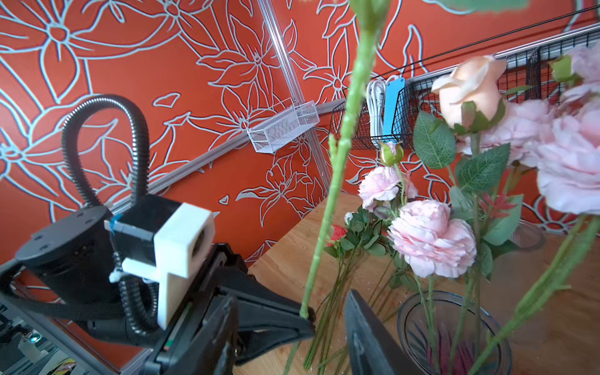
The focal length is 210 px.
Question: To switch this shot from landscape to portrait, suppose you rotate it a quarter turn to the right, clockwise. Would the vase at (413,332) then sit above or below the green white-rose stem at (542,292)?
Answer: Above

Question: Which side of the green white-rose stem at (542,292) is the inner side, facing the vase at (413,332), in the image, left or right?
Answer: Left

